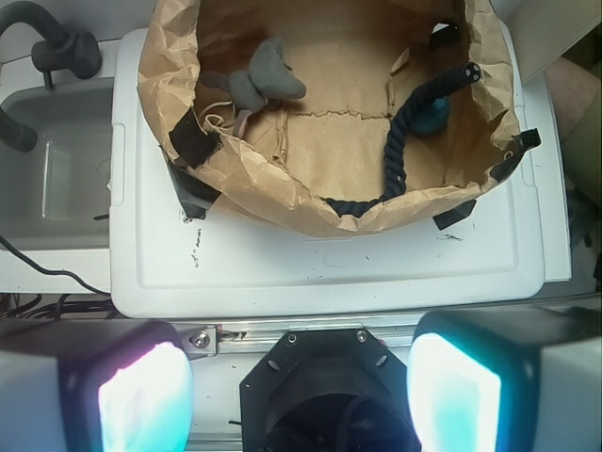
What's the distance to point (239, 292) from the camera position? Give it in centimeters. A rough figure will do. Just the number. 29
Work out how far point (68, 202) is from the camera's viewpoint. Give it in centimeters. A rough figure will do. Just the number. 36
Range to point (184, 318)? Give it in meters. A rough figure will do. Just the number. 0.29
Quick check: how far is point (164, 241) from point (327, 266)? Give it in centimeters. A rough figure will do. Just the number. 16
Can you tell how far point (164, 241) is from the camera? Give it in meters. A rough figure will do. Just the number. 0.29
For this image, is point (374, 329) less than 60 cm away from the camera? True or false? true
